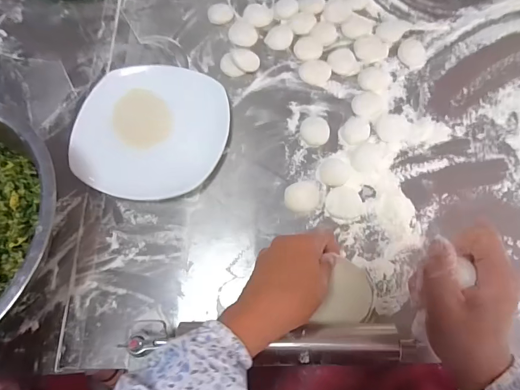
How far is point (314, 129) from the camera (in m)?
0.433
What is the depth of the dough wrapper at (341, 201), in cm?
40.2
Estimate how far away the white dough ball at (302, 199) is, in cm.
40.3
